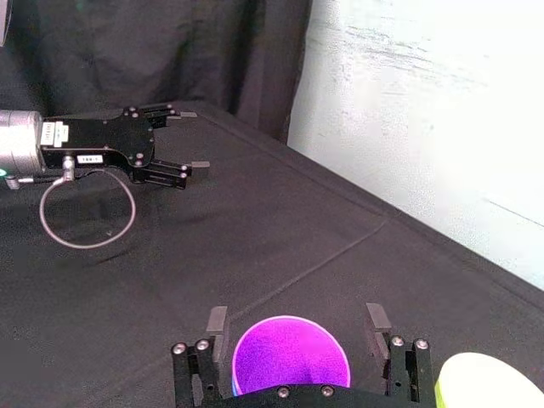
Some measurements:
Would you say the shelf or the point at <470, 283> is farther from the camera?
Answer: no shelf in this image
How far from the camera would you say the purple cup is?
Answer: 0.216 m
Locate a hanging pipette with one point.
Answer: not found
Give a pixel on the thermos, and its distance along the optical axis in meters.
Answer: no thermos in this image
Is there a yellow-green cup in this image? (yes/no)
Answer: yes
